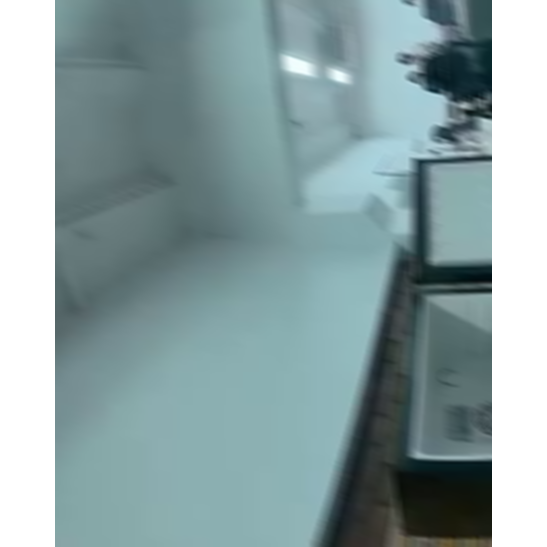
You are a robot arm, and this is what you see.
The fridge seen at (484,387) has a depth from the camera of 0.65 meters.
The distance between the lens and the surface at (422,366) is 0.53 meters.
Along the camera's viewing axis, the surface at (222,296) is 1.81 meters out.
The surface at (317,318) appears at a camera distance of 1.45 meters.
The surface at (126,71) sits 2.16 meters from the camera.
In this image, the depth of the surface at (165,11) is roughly 1.90 meters.
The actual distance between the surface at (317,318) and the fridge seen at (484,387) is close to 0.85 meters.
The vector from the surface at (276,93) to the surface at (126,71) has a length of 1.31 meters.
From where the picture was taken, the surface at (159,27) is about 1.99 meters away.
